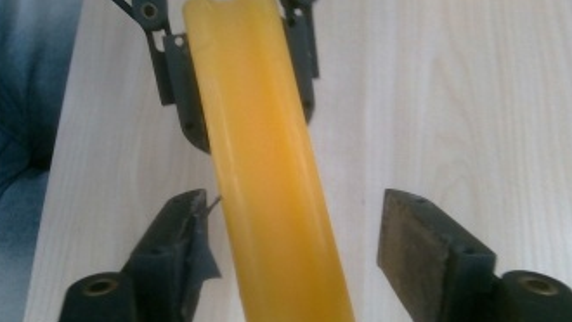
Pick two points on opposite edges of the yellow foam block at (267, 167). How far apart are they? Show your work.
Actual size: about 2.8 cm
Edges: (217, 179), (312, 157)
Apparent size = sqrt((312 - 217)^2 + (179 - 157)^2) = 98 px
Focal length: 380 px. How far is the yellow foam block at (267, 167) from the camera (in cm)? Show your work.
Depth = focal length * actual size / apparent size = 380 * 2.8 / 98 = 10.9 cm
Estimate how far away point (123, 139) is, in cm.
22.4
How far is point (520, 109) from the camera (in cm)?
26.7
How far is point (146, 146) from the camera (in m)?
0.225
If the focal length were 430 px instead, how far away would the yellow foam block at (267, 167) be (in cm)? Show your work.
Depth = focal length * actual size / apparent size = 430 * 2.8 / 98 = 12.3 cm
